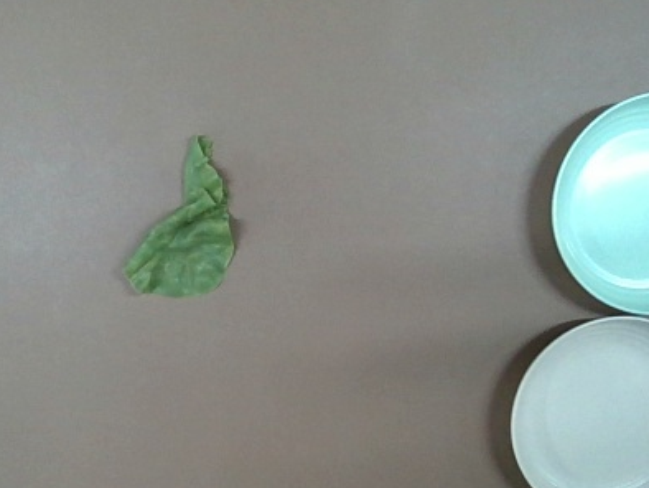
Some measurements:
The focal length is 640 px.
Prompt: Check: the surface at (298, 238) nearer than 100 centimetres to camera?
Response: Yes.

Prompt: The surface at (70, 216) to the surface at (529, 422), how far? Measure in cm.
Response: 47.1 centimetres.

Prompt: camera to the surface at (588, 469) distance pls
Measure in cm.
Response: 62.1 centimetres.

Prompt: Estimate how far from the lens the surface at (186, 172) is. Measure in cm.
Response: 57.5 centimetres.

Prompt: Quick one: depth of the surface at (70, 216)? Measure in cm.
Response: 56.2 centimetres.

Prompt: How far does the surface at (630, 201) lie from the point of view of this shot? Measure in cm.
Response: 62.4 centimetres.

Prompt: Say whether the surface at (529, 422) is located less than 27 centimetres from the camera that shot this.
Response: No.

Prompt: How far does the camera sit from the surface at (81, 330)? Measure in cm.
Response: 56.6 centimetres.

